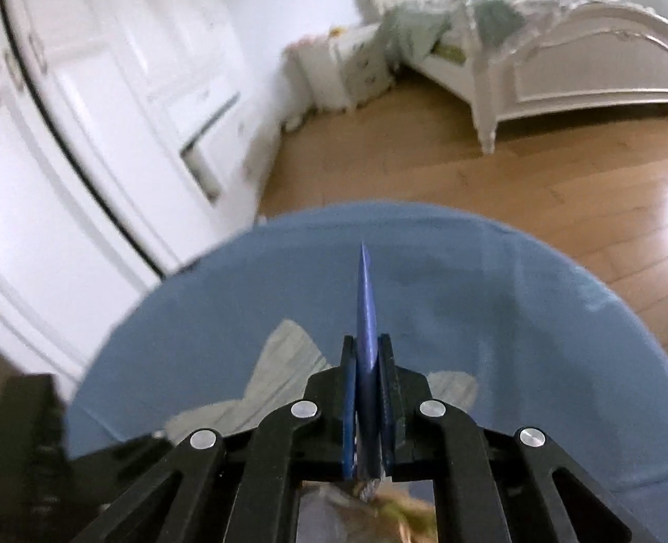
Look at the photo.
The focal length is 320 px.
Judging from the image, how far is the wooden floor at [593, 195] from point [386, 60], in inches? 81.3 inches
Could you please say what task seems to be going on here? The gripper seems to be holding or moving a slender, pointed object above a covered surface.
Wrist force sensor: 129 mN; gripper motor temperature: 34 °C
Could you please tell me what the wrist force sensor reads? The wrist force sensor reads 129 mN.
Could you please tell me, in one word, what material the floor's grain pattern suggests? Wood
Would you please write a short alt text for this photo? A black gripper holds a slim, pointed object over a blue cloth-covered surface in a bedroom.
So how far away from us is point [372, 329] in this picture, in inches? 4.7 inches
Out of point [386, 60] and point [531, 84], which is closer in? point [531, 84]
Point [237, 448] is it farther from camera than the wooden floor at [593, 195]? no
